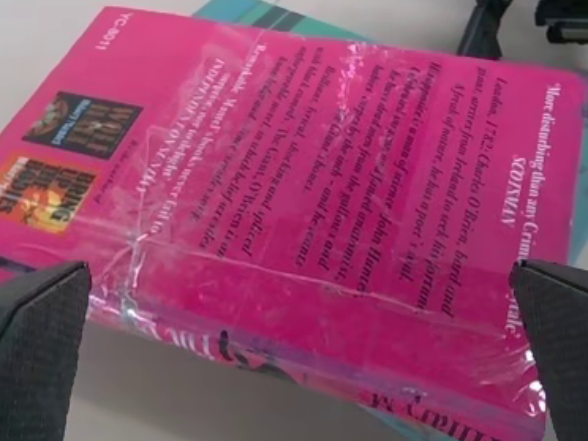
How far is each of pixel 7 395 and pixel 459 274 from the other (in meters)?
0.161

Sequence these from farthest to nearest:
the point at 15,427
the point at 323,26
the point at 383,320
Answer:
the point at 323,26, the point at 383,320, the point at 15,427

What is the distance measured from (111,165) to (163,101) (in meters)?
0.039

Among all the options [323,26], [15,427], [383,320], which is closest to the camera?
[15,427]

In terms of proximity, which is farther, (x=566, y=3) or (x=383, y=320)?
(x=566, y=3)

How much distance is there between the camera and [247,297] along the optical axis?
20.3 centimetres

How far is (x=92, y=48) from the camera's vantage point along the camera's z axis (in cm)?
29.2

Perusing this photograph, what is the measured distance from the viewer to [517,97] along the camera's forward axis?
25.1 centimetres

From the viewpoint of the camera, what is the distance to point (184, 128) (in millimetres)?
255

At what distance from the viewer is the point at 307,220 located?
221 mm

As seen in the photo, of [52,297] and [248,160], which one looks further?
[248,160]

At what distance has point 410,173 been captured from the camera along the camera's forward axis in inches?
9.12

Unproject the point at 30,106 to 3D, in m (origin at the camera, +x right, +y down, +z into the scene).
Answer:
(-0.117, -0.051, 0.270)

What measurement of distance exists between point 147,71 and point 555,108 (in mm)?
170

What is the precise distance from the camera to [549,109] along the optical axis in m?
0.245

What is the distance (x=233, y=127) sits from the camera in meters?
0.254

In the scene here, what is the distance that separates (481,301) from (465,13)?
0.248 metres

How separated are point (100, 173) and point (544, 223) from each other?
16.4 cm

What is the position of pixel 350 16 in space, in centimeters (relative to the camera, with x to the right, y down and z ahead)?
(3.5, -12.8, 39.9)

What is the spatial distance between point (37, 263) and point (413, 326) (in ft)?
0.437

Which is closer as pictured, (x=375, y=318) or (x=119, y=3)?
(x=375, y=318)

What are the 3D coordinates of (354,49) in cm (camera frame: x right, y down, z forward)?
(2.6, -7.5, 27.8)

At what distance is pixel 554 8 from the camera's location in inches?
13.02
